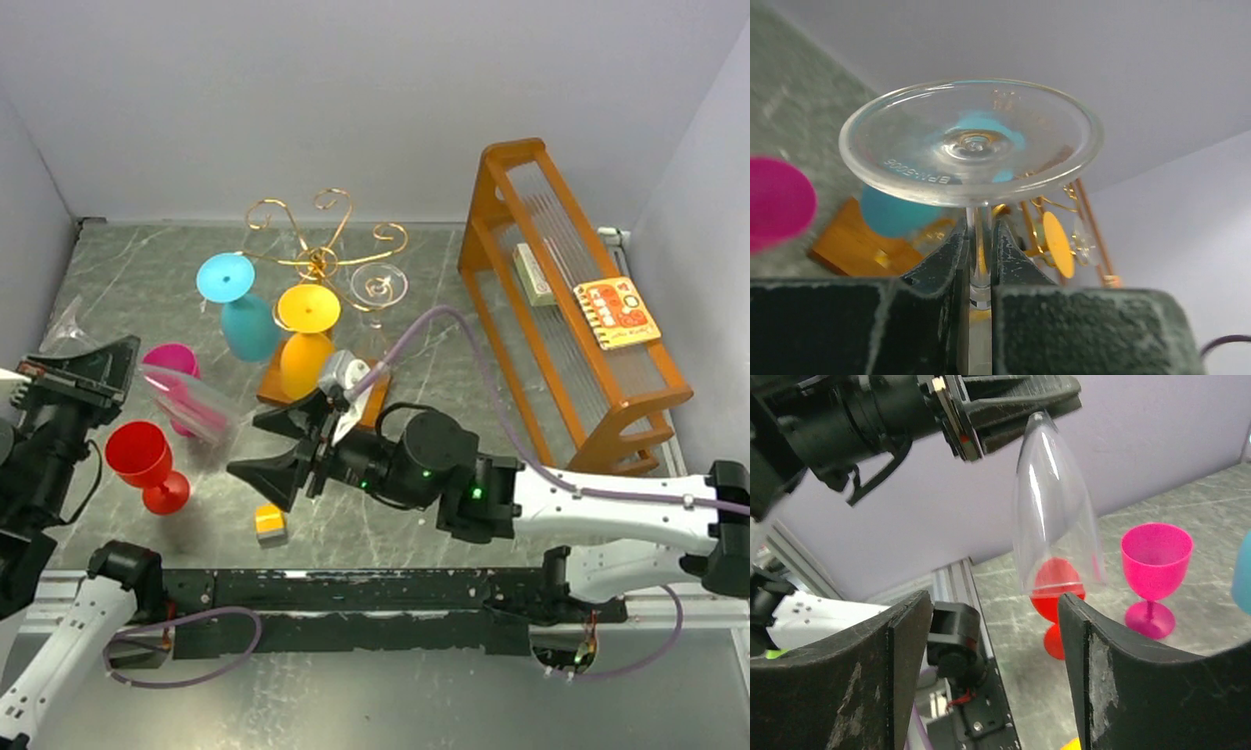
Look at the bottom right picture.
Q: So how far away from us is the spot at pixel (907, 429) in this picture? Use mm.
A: About 224 millimeters.
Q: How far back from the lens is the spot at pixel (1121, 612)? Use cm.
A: The camera is 51.7 centimeters from the spot at pixel (1121, 612).
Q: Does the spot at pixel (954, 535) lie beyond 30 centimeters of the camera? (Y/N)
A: Y
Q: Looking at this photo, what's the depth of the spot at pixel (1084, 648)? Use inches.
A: Close to 4.0 inches.
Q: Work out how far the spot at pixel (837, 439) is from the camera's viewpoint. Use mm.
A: Roughly 218 millimeters from the viewpoint.
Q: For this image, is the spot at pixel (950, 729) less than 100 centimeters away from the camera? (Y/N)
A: Y
